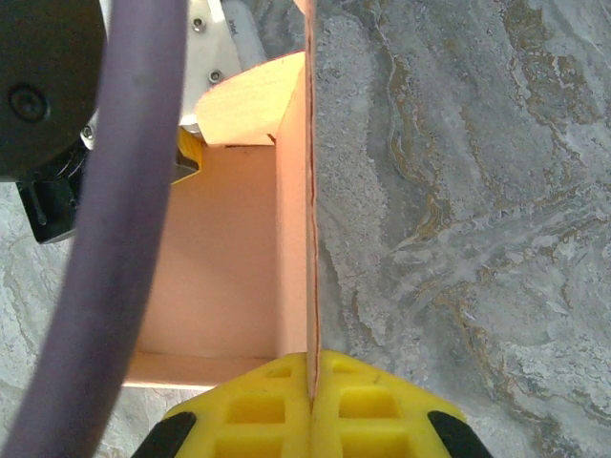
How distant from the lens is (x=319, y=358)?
77mm

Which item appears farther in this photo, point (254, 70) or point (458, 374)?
point (458, 374)

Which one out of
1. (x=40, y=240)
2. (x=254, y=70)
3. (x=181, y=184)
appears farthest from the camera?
(x=181, y=184)

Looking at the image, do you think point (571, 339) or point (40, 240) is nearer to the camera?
point (40, 240)

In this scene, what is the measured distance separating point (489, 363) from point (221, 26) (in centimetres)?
25.0

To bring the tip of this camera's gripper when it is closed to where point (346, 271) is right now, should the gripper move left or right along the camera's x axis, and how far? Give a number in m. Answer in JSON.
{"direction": "right", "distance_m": 0.025}

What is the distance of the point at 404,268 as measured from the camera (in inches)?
9.85

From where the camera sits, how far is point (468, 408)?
0.246 m

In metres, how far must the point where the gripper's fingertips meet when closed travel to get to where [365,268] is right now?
0.163

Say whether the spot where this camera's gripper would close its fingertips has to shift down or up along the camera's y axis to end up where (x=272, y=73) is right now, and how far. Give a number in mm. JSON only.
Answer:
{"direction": "up", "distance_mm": 94}

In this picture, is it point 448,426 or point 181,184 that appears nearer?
point 448,426

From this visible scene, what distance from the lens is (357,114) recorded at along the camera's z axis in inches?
10.02

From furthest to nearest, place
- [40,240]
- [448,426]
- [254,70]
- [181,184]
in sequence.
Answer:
[181,184] > [40,240] > [254,70] > [448,426]

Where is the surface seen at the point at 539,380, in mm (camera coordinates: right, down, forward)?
(155, 100, 245)

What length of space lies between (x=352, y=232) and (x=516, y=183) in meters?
0.115

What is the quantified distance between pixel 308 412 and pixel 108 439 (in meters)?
0.258

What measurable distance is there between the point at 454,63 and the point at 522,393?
0.227 metres

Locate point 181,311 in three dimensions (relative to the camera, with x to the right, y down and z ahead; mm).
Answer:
(-81, 53, 241)

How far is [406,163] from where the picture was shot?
25.2 cm

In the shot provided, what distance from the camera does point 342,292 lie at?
25.1 centimetres

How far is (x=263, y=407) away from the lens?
7.3 centimetres

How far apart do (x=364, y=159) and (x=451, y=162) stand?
0.059 metres

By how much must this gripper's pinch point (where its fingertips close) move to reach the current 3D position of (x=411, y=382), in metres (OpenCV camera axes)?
(0.069, 0.067, 0.154)

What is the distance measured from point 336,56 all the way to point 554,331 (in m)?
0.237

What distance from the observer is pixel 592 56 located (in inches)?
9.87

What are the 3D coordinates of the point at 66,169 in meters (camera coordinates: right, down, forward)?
(-0.099, -0.025, 0.153)

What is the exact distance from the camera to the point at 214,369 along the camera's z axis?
23.2cm
